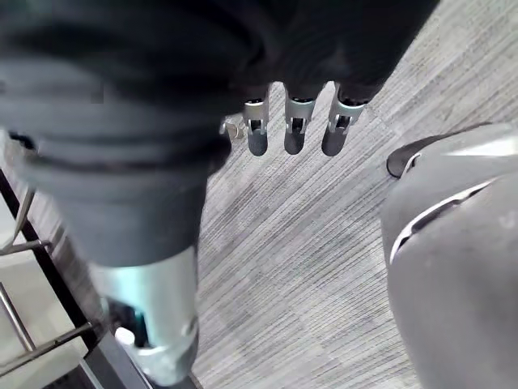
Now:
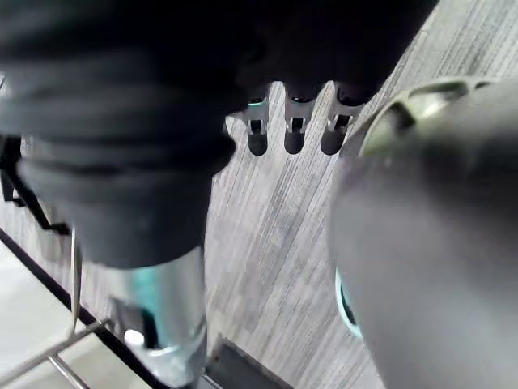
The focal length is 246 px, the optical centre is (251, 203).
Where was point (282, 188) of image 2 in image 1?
[243, 200]
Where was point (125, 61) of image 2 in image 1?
on the gripper
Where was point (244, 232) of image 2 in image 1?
hidden
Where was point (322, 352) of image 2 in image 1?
[226, 343]
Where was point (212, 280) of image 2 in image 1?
hidden
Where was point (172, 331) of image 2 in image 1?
on the gripper
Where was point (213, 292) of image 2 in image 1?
hidden
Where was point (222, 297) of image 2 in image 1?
hidden
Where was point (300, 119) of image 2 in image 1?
on the gripper
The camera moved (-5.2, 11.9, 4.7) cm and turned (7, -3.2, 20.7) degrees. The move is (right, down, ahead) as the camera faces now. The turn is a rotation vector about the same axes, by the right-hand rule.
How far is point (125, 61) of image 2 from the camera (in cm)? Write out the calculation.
In image 1: it moves with the camera, so can't triangulate
Depth by eye ≈ 4.3 cm
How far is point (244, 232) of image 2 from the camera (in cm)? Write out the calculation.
In image 1: hidden, so can't triangulate
Depth by eye ≈ 71.8 cm
